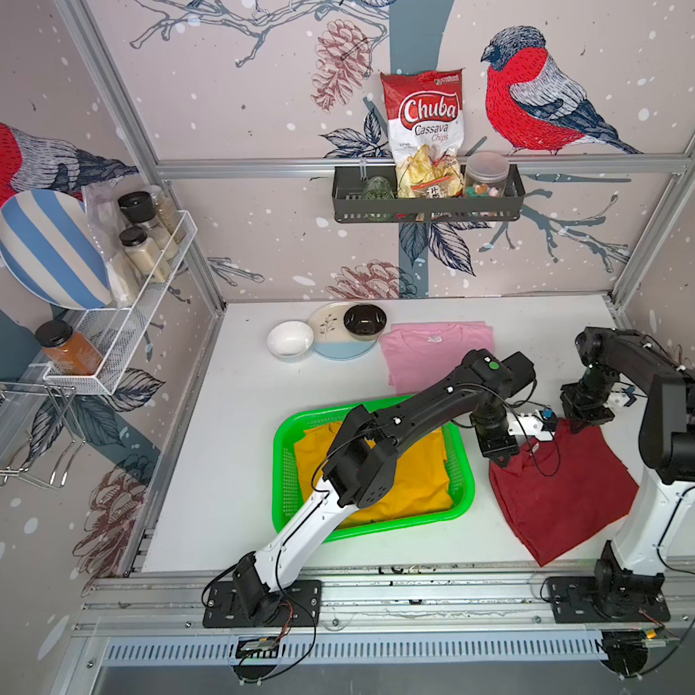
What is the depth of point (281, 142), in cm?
93.5
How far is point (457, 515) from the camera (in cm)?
75.5
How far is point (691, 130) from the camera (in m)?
0.916
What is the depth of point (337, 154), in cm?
96.9
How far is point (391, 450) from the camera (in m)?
0.548
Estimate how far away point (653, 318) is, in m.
1.128
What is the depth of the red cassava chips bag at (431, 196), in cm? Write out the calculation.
Edges: (399, 197), (463, 196)
Physical size: about 14.3 cm
Apparent size = sqrt((463 - 399)^2 + (197 - 196)^2) = 64 px
Focal length: about 420 px
Distance from the camera = focal length * physical size / apparent size = 420 * 14.3 / 64 = 93.8 cm
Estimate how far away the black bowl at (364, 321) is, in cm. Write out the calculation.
Edges: (342, 321), (387, 321)
Physical size: about 11.8 cm
Apparent size = 387 - 342 = 45 px
Distance from the camera = focal length * physical size / apparent size = 420 * 11.8 / 45 = 110.1 cm
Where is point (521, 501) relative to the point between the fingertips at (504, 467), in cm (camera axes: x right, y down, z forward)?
3.7, 7.3, 1.0
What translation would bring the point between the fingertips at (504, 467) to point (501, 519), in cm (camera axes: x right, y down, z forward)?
-0.3, 10.8, 0.8
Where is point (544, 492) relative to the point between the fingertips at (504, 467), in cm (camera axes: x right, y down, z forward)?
9.1, 6.2, 3.3
